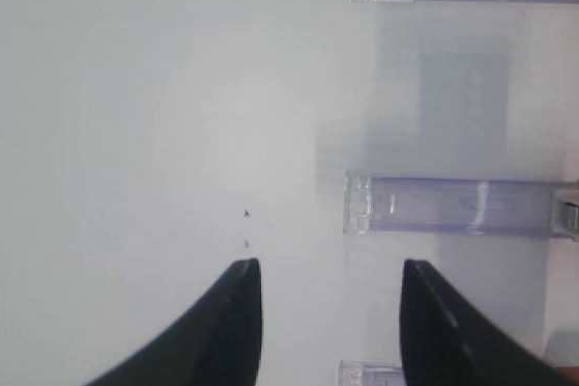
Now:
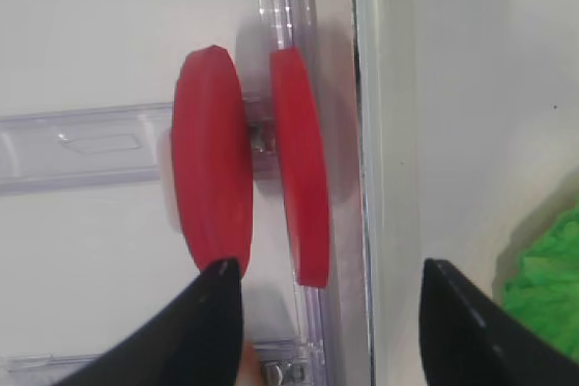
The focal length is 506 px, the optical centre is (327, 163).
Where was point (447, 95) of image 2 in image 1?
out of view
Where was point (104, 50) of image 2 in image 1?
[511, 140]
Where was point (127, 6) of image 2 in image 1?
[536, 114]
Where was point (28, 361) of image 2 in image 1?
[378, 368]
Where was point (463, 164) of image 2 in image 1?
out of view
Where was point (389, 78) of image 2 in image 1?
out of view
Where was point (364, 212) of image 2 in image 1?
out of view
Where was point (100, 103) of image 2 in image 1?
[498, 175]
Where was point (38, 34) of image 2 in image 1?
[471, 126]
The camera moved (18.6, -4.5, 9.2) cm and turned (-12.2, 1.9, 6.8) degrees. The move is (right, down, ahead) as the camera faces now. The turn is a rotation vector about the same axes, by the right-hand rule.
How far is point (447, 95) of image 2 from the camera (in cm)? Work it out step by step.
Match in image 1: out of view, so can't triangulate
Depth by eye ≈ 21.6 cm
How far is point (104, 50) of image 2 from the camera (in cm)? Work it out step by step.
Match in image 1: (511, 140)
Lens distortion: small
Corrected for the turn = (511, 140) rotated by (12.2, -1.9, -6.8) degrees = (488, 9)
Parallax in x = 488 − 104 = 384 px
Pixels from centre = 488 − 327 = 161 px
Depth = (focal length × move right − pixels from centre × move ahead) ÷ parallax = (506 × 18.6 − 161 × 9.2) ÷ 384 = (9411.6 − 1481.2) ÷ 384 = 7930.4 ÷ 384 = 20.7 cm
